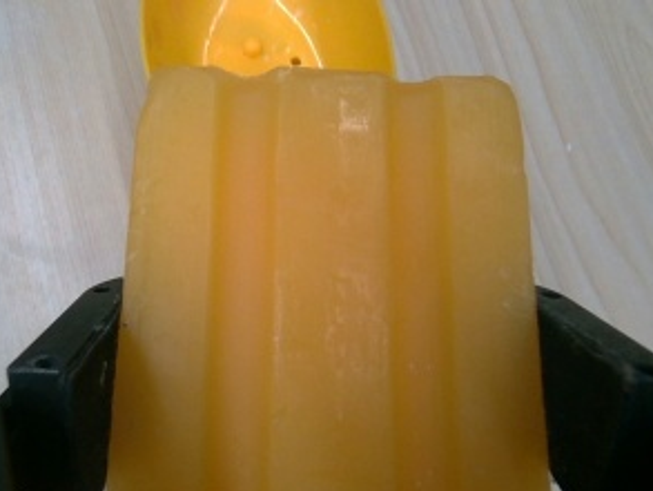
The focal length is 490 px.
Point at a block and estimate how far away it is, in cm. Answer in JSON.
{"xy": [322, 311], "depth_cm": 7.5}
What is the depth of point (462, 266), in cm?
7.7
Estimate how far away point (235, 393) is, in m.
0.074
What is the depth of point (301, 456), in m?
0.072
